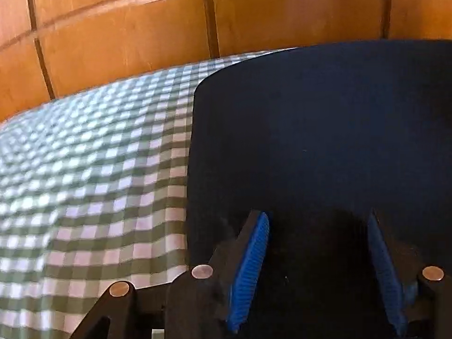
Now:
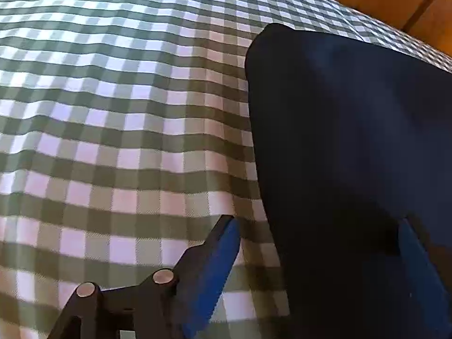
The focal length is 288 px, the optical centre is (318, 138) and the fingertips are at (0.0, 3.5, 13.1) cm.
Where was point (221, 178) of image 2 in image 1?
[176, 225]
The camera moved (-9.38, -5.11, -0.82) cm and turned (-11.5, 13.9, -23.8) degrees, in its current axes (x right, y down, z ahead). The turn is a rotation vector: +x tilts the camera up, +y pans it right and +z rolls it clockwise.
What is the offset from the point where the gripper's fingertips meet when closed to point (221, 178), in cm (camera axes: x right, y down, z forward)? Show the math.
Same point in image 1: (176, 225)
Lens distortion: too large to triangulate
Estimated depth: about 16.7 cm
Right of the camera: about -5.9 cm
Down from the camera: about 2.4 cm
Offset = (right, down, depth) - fingertips = (-5.9, 2.4, 16.7) - (0.0, 3.5, 13.1) = (-5.9, -1.1, 3.6) cm
Between the fingers? no
